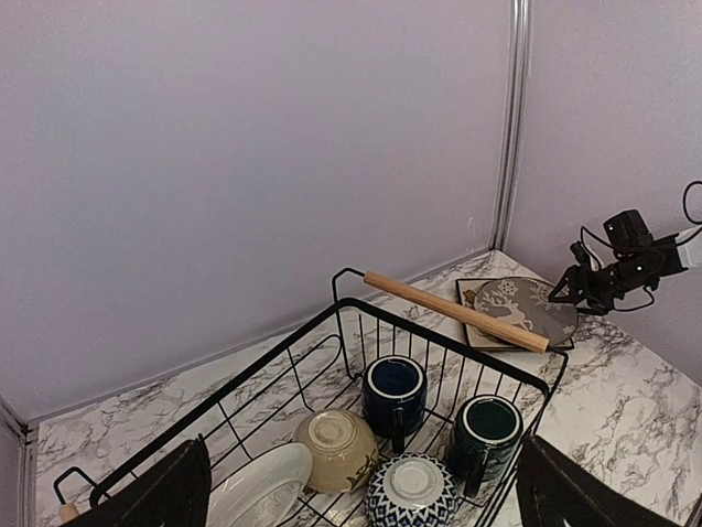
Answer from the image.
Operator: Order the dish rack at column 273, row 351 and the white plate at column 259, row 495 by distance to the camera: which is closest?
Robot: the white plate
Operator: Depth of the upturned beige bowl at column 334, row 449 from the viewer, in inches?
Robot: 15.4 in
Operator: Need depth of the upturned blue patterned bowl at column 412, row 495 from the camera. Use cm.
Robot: 34.4 cm
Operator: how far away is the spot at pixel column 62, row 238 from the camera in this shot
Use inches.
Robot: 17.0 in
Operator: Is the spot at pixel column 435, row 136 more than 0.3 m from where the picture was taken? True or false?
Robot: true
